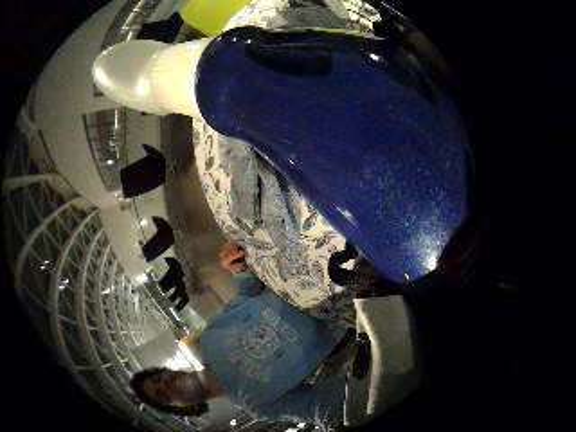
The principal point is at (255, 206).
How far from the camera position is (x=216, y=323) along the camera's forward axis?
42.8cm

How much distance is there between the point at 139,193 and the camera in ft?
5.607

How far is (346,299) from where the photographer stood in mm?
211

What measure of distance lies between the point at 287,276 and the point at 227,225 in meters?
0.219

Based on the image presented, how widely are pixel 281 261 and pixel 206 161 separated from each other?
1.175 ft

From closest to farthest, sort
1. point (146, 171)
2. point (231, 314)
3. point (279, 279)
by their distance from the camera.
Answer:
point (279, 279) < point (231, 314) < point (146, 171)

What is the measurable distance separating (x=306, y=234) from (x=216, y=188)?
28.1cm

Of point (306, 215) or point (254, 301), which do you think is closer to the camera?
point (306, 215)

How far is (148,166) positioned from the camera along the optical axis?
67.78 inches

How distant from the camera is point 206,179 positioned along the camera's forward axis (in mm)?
429

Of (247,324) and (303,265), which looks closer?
(303,265)

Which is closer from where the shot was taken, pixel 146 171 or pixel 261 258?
pixel 261 258

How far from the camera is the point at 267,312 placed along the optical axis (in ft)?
1.346

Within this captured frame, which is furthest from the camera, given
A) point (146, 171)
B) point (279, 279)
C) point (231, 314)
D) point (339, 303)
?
point (146, 171)

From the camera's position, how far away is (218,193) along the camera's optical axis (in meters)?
0.399

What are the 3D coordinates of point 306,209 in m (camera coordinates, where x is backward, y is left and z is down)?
(-0.232, -0.089, 0.006)

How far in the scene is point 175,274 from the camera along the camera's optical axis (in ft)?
9.991

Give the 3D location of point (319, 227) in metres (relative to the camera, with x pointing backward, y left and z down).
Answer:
(-0.223, -0.109, 0.037)

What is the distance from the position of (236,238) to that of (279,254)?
5.75 inches

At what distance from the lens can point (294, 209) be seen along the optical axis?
0.745 ft

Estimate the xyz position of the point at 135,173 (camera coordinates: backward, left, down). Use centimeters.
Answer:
(-155.6, 169.8, -46.4)

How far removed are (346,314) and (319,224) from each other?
22.2 cm

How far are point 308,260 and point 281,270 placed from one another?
0.085 m
